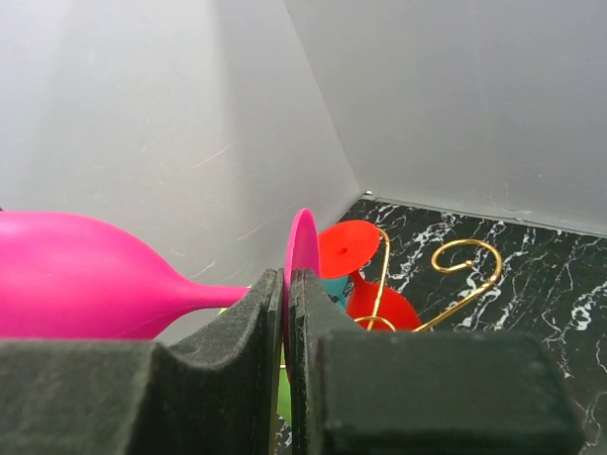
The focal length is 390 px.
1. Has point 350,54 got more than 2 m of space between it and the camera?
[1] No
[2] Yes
[1]
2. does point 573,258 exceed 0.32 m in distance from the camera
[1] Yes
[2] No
[1]
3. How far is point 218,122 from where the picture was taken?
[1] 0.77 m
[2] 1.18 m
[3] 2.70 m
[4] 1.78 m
[1]
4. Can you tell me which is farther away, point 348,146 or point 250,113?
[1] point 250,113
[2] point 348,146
[2]
